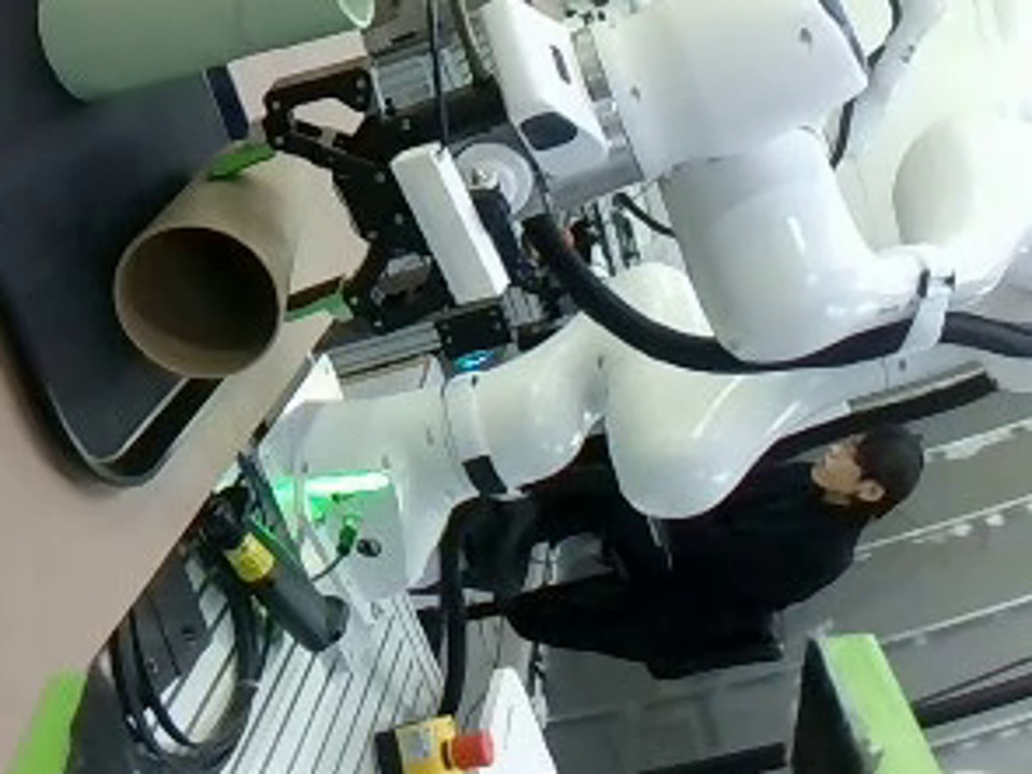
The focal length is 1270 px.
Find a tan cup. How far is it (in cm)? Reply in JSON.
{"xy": [201, 281], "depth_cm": 67.6}
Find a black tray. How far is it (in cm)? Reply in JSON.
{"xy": [54, 176], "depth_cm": 61.0}
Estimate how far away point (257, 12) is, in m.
0.60
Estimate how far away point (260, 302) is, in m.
0.68
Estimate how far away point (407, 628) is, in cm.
128.3
